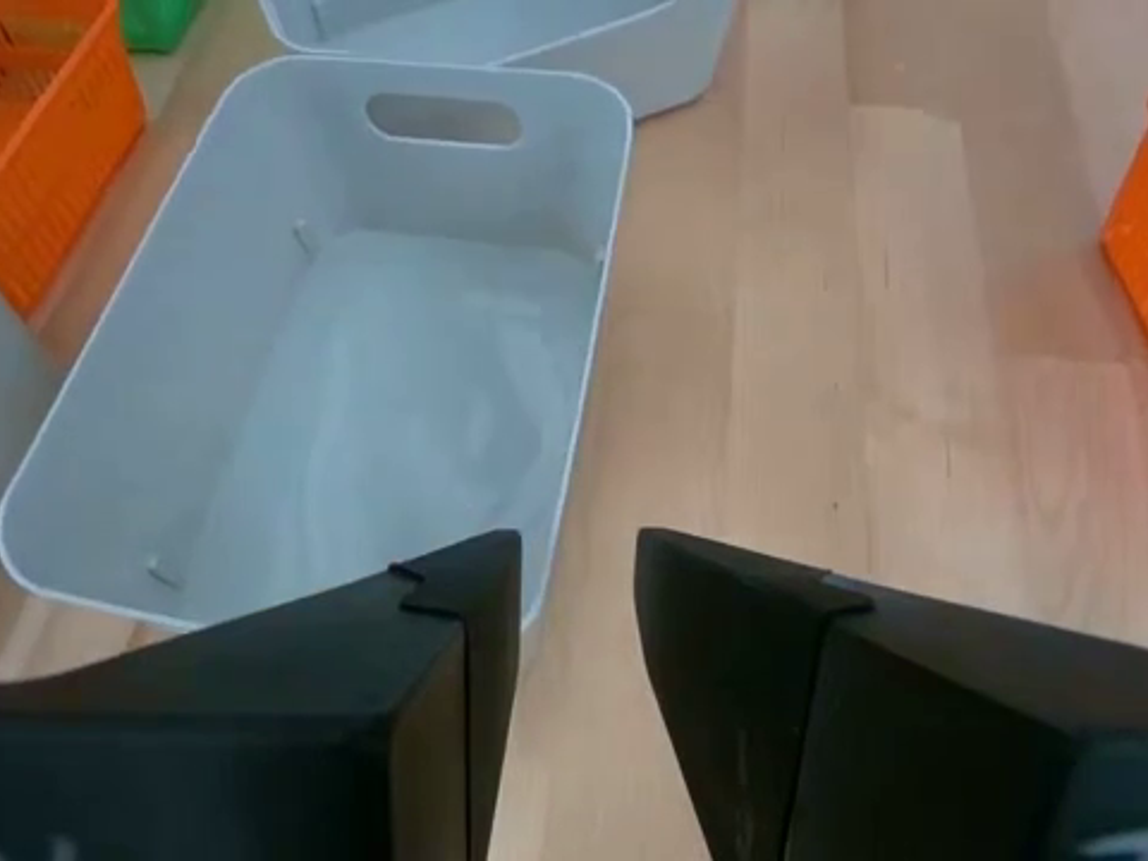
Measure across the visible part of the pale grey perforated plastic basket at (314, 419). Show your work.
Actual size ≈ 16.2 cm
Opposite edges: (113, 299), (585, 392)
Apparent size = √((585 − 113)² + (392 − 299)²) = 481 px
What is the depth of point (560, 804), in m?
0.23
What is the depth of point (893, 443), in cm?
27.3
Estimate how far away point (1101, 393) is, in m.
0.28
